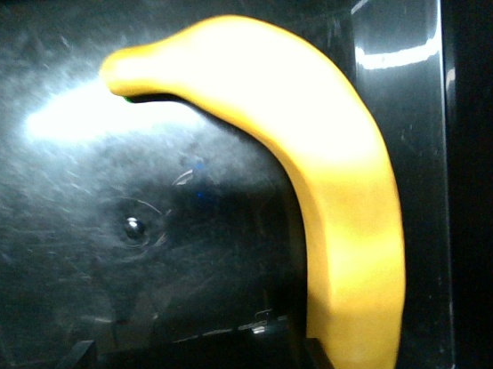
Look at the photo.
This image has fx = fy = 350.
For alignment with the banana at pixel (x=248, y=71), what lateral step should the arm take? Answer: Looks like 2.0 centimetres to the right.
